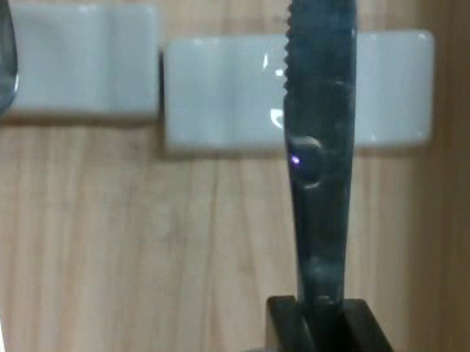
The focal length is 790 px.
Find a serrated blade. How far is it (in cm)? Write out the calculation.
Location: (320, 104)
Edges: (286, 95), (354, 97)
Size in pixels = √((354 - 286)² + (97 - 95)²) = 68 px
True size ≈ 1.4 cm
Depth = focal length · true size / size in pixels = 790 · 1.4 / 68 = 16.3 cm
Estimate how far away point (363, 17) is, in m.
0.352
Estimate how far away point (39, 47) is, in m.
0.335
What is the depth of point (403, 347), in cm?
33.7
